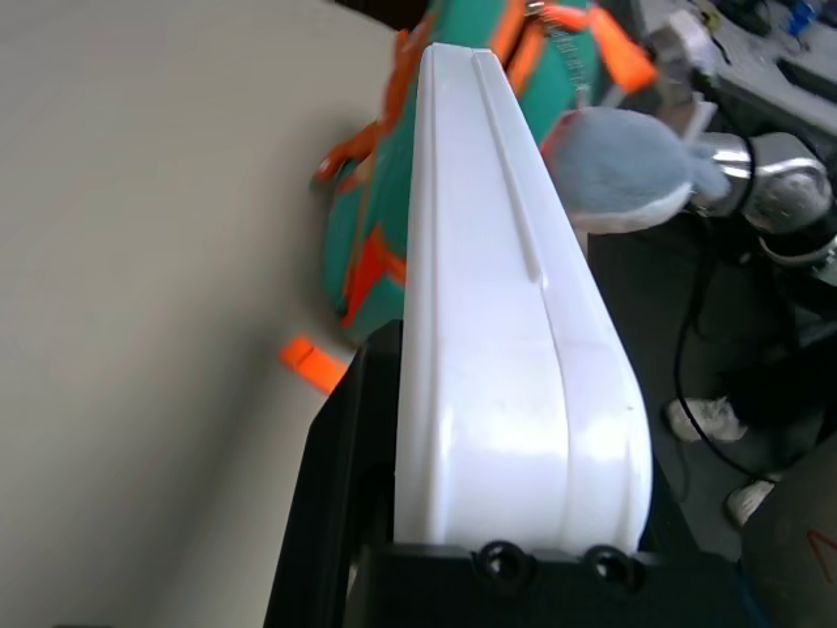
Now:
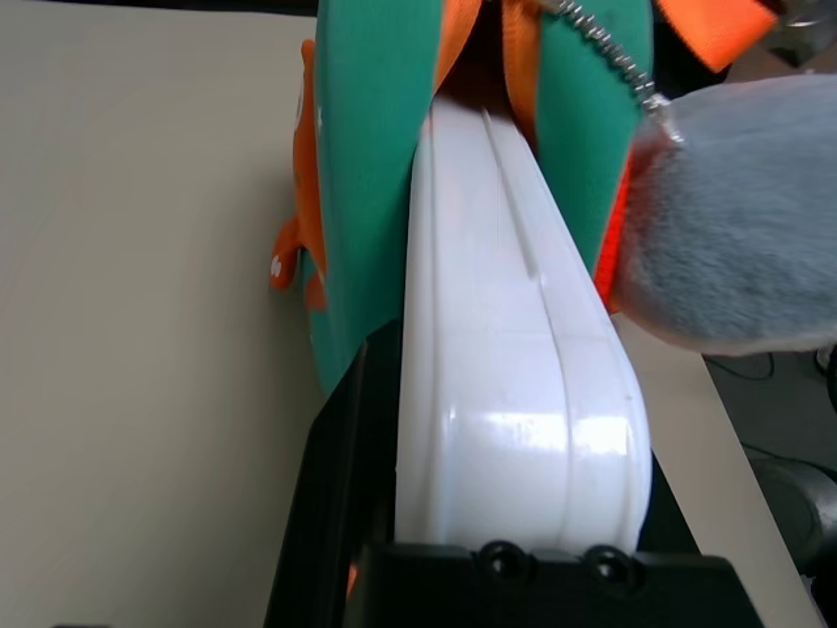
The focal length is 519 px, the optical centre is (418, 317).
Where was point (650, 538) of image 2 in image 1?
on the gripper
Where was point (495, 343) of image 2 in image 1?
moved
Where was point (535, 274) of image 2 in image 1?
moved
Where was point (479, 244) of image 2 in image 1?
moved
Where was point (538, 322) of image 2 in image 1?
moved
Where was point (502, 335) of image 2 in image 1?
moved
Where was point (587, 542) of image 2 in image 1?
on the gripper
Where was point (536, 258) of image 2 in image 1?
moved
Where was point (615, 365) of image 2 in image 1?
on the gripper
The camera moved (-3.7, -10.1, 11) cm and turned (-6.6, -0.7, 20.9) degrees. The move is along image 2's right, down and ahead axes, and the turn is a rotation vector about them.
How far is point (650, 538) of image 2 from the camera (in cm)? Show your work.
In image 1: it moves with the camera, so can't triangulate
Estimated depth ≈ 7.2 cm
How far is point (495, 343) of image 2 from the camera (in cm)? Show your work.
In image 1: it moved, so can't triangulate
Estimated depth ≈ 7.6 cm
